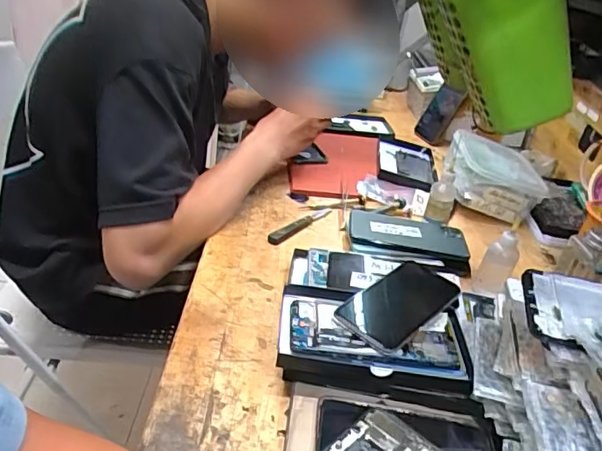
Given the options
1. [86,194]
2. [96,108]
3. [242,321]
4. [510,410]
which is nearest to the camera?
[510,410]

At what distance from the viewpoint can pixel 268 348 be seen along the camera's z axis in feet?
1.67

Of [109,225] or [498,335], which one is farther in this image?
[109,225]

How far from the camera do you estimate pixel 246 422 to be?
0.43m

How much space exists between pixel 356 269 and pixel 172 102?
277 millimetres

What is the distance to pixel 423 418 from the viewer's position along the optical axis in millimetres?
462

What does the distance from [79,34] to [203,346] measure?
0.36 m

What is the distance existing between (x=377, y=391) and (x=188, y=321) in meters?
0.19

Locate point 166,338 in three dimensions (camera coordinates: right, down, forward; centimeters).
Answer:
(-22.2, 18.6, 87.1)

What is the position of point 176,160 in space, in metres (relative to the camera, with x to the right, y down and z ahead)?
(-0.141, -0.074, 0.604)

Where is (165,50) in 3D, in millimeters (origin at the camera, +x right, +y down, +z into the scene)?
(-146, -188, 569)

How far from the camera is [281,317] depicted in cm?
53.4

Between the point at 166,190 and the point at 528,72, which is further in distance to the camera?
the point at 166,190

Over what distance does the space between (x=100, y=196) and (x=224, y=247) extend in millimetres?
151

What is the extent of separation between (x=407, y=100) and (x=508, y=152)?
0.34 metres

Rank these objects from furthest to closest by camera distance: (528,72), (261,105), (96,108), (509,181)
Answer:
(261,105), (509,181), (96,108), (528,72)

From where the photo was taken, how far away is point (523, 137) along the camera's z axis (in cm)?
100.7

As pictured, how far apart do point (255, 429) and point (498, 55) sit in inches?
13.10

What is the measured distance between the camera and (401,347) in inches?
18.77

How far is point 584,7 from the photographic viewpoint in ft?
2.47

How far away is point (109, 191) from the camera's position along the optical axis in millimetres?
577

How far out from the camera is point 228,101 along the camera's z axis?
0.95m

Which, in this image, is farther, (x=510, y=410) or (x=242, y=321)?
(x=242, y=321)
